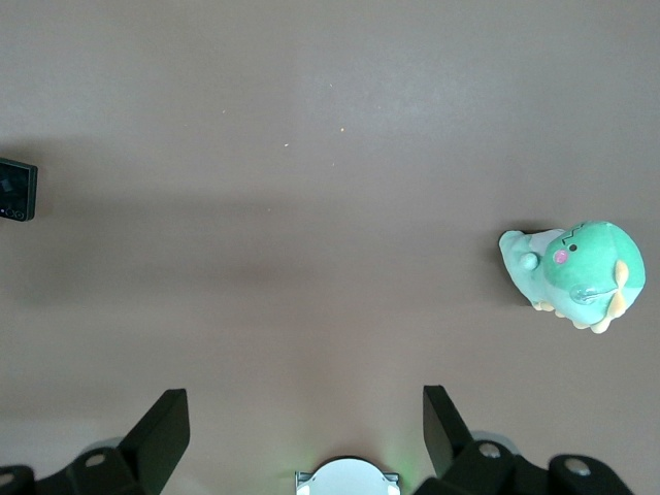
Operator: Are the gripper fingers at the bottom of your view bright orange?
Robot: No, they're black.
Operator: How far from the camera would you say the plush at x=573, y=274 is?
Robot: The camera is 45.5 centimetres from the plush at x=573, y=274.
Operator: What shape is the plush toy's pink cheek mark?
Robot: Round, like a small circle
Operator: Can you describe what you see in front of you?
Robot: I see a plain greyish-beige surface with a teal and light blue plush toy lying on the right and part of a black device at the left edge. My two black gripper fingers reach in from the bottom corners, with a white rounded part between them. A few tiny specks are scattered on the surface.
Operator: Estimate how far the plush at x=573, y=274 lies from the point at x=18, y=191 in the physical scene.
Robot: 75.1 centimetres or so.
